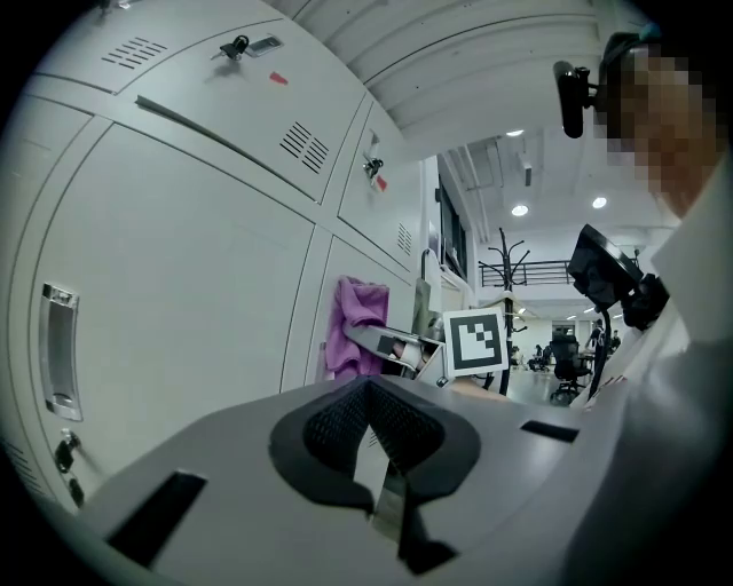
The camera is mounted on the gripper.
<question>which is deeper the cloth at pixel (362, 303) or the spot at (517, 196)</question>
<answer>spot at (517, 196)</answer>
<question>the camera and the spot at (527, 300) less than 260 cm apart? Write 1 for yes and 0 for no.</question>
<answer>0</answer>
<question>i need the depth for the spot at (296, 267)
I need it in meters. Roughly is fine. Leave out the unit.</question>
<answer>0.19</answer>
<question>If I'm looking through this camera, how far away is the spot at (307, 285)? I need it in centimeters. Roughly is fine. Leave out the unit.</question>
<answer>21</answer>
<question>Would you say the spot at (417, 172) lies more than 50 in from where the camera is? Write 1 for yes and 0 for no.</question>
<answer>0</answer>
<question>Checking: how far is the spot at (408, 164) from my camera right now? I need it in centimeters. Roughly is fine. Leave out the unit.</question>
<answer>47</answer>
